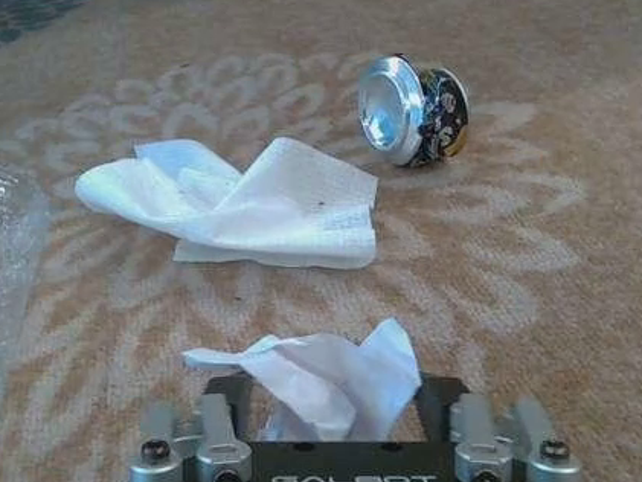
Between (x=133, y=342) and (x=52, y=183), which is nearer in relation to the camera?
(x=133, y=342)

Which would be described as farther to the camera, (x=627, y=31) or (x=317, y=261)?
(x=627, y=31)

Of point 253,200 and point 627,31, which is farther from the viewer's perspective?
point 627,31

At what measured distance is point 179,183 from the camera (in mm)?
353

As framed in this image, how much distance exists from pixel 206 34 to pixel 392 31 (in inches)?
7.65

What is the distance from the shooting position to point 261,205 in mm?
325

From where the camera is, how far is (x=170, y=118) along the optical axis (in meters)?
0.478

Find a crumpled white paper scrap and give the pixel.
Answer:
[327, 374]

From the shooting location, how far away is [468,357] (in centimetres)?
26.1

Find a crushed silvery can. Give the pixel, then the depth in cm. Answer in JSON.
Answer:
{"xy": [414, 112], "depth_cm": 34.6}

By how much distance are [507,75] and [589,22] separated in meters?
0.126

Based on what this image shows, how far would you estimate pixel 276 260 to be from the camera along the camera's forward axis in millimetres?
320

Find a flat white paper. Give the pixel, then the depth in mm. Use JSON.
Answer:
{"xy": [252, 202], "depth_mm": 326}

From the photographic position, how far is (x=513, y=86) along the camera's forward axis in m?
0.450

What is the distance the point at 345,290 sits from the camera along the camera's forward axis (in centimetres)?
30.2

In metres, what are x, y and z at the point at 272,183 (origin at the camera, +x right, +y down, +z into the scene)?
(-0.027, -0.032, 0.333)

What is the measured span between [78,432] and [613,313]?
242mm

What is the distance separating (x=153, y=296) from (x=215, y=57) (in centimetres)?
32.4

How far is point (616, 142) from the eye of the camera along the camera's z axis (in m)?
0.377

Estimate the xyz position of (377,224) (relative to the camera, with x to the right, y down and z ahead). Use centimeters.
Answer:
(3.2, -0.9, 34.0)
